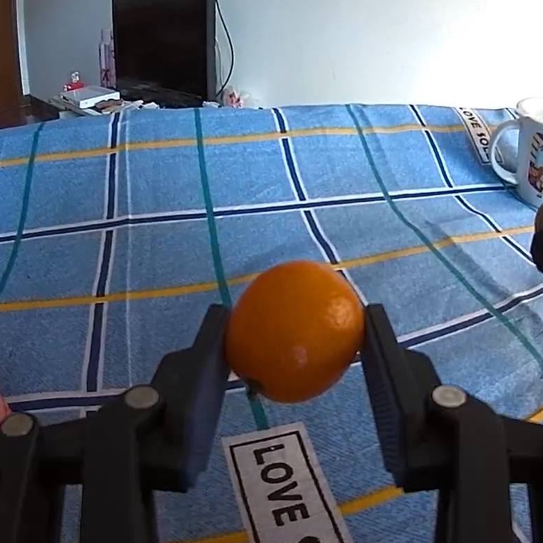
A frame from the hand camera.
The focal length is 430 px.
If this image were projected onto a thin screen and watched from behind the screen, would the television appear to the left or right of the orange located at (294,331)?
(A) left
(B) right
B
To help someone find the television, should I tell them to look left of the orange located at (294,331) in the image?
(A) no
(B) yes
B
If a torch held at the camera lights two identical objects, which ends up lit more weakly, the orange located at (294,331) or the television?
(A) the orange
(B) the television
B
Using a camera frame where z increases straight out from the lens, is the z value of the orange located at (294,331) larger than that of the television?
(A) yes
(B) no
B
